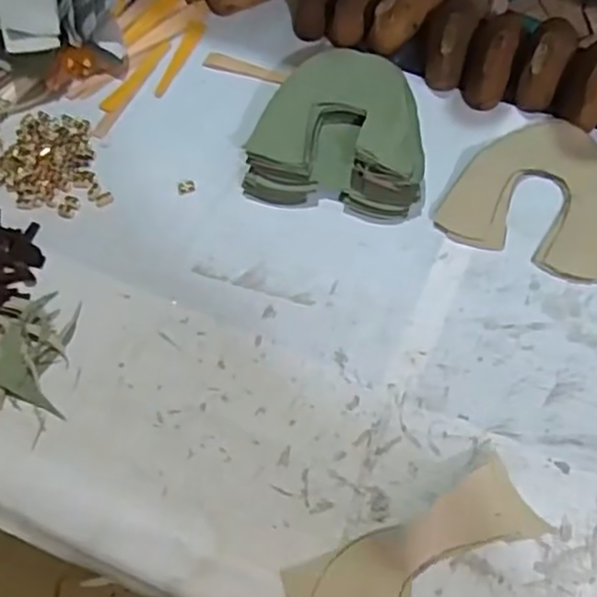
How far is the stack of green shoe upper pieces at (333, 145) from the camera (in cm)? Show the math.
Opposite edges: (245, 144), (422, 144)
Physical size ≈ 17.9 cm
Size in pixels = 422 − 245 = 177 px
Focal length ≈ 700 px
Distance = focal length × physical size ÷ size in pixels = 700 × 17.9 ÷ 177 = 70.8 cm
